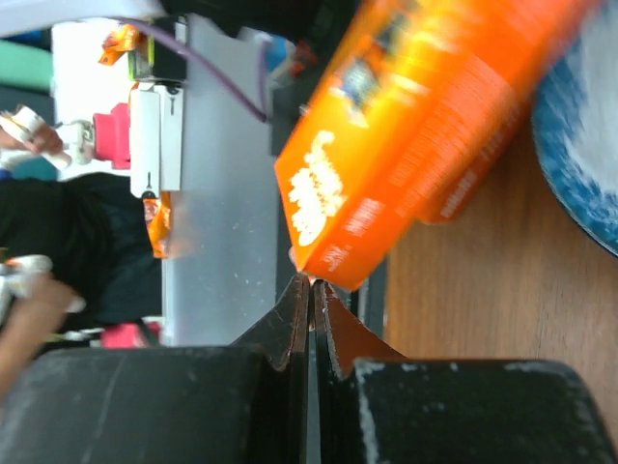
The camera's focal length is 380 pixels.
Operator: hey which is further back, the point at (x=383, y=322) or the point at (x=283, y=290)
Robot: point at (x=283, y=290)
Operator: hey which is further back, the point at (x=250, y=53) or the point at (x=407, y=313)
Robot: point at (x=250, y=53)
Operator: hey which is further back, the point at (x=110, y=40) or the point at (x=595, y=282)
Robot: point at (x=110, y=40)
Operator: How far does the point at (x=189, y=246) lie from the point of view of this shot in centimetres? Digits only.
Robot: 61.8
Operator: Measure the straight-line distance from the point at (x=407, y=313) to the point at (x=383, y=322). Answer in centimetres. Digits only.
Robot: 2.6
